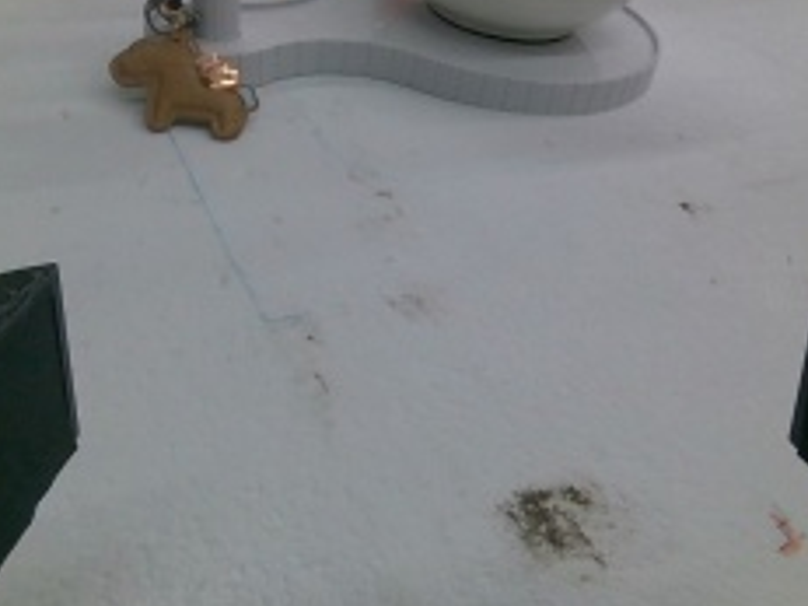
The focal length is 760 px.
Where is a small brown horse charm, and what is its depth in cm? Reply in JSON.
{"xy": [190, 82], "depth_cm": 28.3}
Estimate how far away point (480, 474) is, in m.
0.18
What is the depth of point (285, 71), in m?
0.32
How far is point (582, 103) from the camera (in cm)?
32.8
